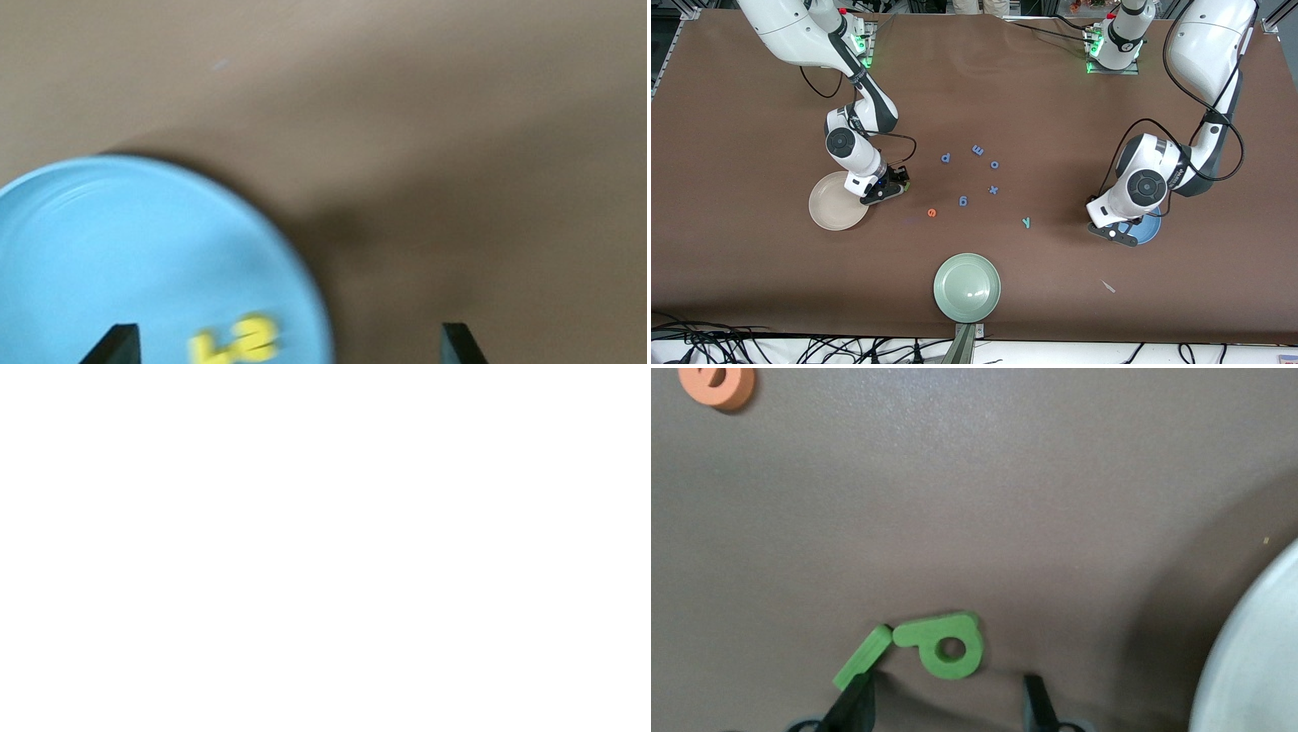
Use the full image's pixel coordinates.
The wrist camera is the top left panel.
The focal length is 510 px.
> Align with the blue plate near (98, 266): left or right?
A) left
B) right
A)
> Approach-axis distance from fingertips to the blue plate near (98, 266), please.
A) 0.35m
B) 0.10m
C) 0.67m
D) 0.19m
B)
